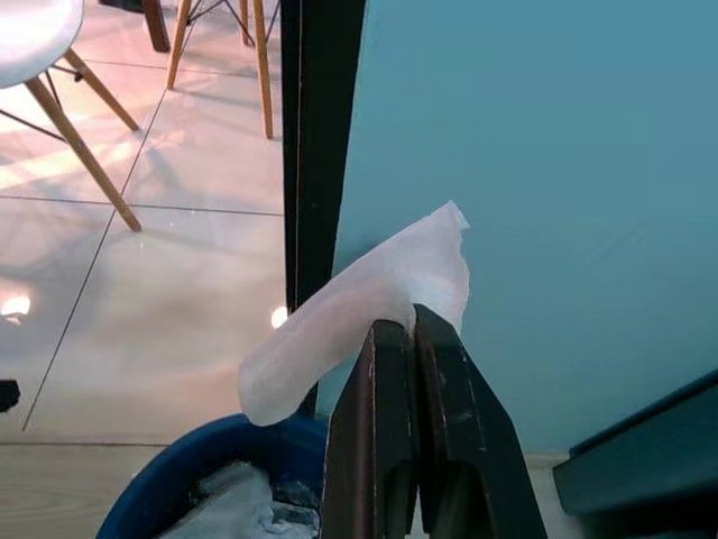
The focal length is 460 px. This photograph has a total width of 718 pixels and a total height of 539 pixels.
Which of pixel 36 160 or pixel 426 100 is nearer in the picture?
pixel 426 100

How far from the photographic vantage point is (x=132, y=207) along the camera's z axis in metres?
1.052

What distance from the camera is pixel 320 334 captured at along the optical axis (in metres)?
0.116

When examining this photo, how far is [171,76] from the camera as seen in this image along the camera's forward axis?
4.319ft

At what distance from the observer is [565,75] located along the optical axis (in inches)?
7.61

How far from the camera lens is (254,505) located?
52.8 cm

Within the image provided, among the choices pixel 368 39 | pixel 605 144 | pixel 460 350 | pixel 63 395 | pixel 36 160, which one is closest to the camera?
pixel 460 350

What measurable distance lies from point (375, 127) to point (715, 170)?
185 millimetres

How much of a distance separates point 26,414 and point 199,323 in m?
0.312

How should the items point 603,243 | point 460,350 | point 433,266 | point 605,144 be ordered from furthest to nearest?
point 603,243, point 605,144, point 433,266, point 460,350

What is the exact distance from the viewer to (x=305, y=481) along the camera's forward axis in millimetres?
578

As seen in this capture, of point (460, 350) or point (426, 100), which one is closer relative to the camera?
point (460, 350)

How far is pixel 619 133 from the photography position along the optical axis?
22.0 centimetres

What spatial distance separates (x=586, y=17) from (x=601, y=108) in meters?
0.048

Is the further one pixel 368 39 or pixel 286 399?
pixel 368 39

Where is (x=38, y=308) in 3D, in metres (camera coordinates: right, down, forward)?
(-0.619, 0.086, 0.873)

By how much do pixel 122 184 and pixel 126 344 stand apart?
433 millimetres

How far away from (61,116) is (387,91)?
0.860 m

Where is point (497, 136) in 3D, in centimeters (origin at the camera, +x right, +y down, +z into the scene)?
(6.7, -6.2, 21.9)

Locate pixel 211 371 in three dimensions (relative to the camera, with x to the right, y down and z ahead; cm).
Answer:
(-27.5, 20.0, 84.5)

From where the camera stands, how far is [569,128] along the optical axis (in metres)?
0.217

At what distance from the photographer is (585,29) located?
17.7 cm

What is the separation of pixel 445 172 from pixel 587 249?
0.416 feet
